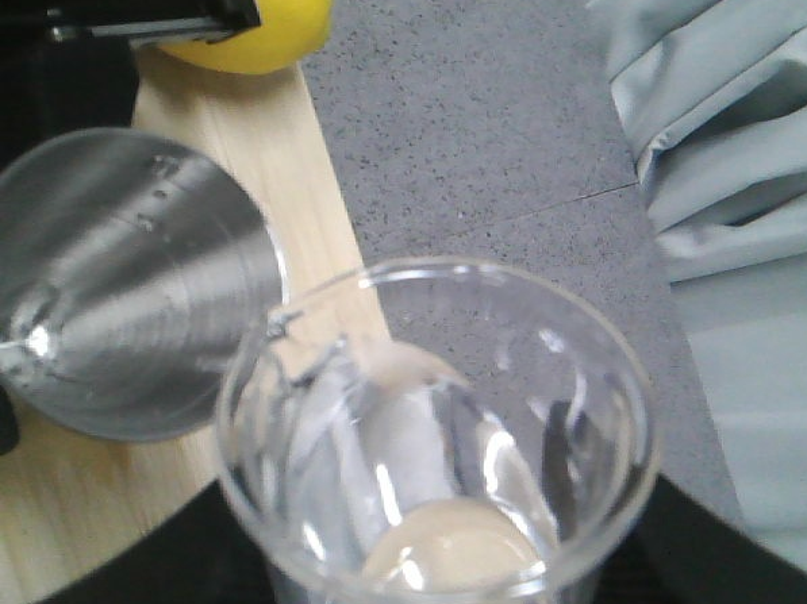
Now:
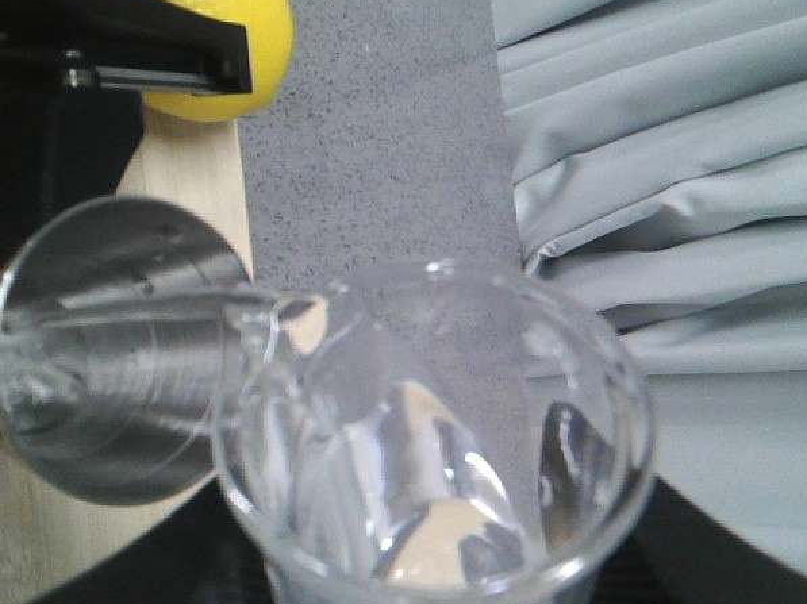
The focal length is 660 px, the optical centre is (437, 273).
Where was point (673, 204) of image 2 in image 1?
[796, 58]
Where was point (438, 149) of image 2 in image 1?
[519, 59]
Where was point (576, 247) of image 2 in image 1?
[692, 132]
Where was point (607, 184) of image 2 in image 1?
[715, 54]
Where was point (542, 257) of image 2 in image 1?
[655, 152]
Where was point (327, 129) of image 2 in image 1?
[397, 62]
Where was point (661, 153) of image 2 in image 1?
[772, 3]
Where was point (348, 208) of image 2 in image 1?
[434, 140]
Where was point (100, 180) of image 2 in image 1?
moved
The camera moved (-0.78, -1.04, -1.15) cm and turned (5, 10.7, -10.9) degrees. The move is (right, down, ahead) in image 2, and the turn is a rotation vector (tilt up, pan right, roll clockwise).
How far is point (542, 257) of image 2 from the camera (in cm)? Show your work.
Same point in image 1: (655, 152)
Lens distortion: small
Without the rotation = (655, 152) rotated by (-5, -10.7, 10.9) degrees = (536, 244)
Disparity in y = 244 - 257 = -13 px
Pixels from centre = 244 - 273 = -29 px
Depth = (focal length * move down - pixels from centre * move ahead) / disparity = (660 * (-1.04) - (-29) * (-1.15)) / (-13) = (-686.4 - 33.35) / (-13) = -719.75 / (-13) = 55.4 cm
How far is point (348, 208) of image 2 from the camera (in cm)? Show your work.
Same point in image 1: (434, 140)
Lens distortion: small
Without the rotation = (434, 140) rotated by (-5, -10.7, 10.9) degrees = (331, 187)
Disparity in y = 187 - 208 = -21 px
Pixels from centre = 187 - 273 = -86 px
Depth = (focal length * move down - pixels from centre * move ahead) / disparity = (660 * (-1.04) - (-86) * (-1.15)) / (-21) = (-686.4 - 98.9) / (-21) = -785.3 / (-21) = 37.4 cm
